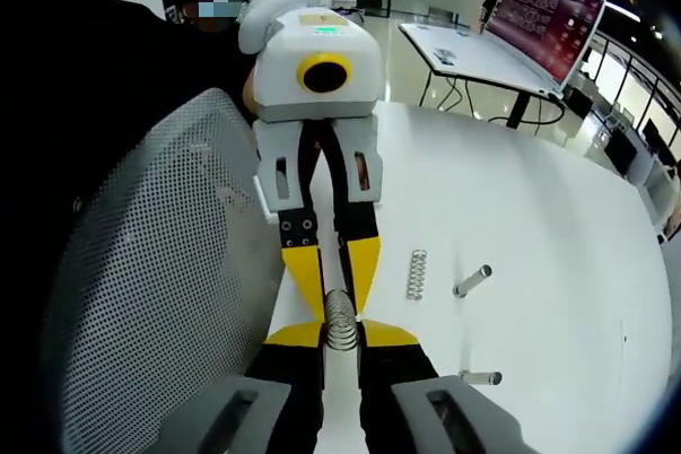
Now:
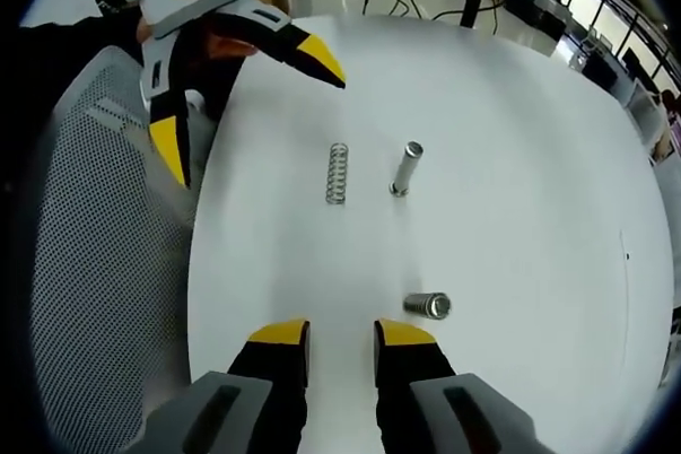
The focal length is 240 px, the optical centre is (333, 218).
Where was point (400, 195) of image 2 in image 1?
[461, 297]
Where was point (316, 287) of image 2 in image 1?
hidden
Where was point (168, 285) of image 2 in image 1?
[241, 341]
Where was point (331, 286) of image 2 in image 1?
hidden
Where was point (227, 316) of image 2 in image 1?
hidden
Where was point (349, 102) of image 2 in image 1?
[426, 207]
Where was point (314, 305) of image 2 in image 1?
hidden
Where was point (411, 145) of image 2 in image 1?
[484, 267]
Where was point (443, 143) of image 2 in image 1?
[497, 249]
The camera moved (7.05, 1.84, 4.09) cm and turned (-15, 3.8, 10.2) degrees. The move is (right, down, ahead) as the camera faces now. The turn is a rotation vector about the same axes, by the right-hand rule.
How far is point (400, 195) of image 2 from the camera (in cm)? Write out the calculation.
In image 1: (461, 297)
Lens distortion: too large to triangulate
Estimated depth ≈ 19.1 cm
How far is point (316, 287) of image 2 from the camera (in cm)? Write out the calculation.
In image 1: hidden, so can't triangulate
Estimated depth ≈ 17.1 cm
